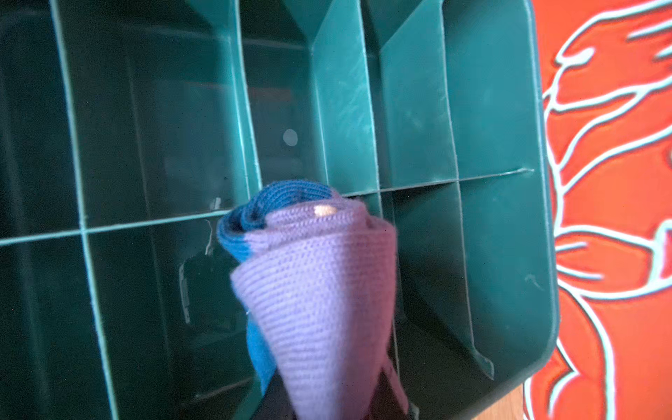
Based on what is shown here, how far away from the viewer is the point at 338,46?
14.8cm

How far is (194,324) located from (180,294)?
0.80 inches

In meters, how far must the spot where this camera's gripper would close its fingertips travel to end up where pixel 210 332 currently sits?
0.102

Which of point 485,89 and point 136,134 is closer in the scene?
point 136,134

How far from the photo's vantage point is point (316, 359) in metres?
0.061

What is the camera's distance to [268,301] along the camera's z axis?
0.214 ft

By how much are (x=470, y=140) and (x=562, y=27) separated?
22.9cm

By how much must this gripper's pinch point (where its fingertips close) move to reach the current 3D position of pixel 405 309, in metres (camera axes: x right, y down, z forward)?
(0.069, 0.037, 0.113)

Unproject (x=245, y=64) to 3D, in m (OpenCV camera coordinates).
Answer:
(-0.059, -0.092, 0.167)

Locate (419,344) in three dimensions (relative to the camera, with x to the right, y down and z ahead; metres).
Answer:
(0.067, 0.097, 0.175)

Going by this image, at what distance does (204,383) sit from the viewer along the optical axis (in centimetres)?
15.4

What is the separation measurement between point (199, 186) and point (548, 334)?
0.245 meters

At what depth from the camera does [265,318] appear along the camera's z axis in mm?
66

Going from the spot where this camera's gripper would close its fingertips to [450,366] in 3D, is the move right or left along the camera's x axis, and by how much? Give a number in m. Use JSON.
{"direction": "right", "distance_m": 0.080}

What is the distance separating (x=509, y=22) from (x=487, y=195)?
10.7 centimetres

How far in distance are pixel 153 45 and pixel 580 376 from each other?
0.485m

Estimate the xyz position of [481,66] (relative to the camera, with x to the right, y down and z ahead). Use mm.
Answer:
(110, -93, 171)

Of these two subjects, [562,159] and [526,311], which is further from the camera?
[562,159]

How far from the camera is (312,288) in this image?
2.46 inches

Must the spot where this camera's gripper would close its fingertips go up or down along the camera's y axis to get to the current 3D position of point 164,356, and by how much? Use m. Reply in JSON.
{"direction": "down", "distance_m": 0.036}

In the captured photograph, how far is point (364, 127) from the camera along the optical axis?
0.442 ft

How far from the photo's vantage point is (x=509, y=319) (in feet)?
0.560

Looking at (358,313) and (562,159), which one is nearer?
(358,313)

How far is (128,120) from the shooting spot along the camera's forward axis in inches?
5.29

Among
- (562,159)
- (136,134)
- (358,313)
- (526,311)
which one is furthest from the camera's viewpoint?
(562,159)

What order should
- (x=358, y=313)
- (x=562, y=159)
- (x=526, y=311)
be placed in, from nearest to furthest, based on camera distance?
(x=358, y=313) → (x=526, y=311) → (x=562, y=159)

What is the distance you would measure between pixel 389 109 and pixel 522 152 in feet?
0.323
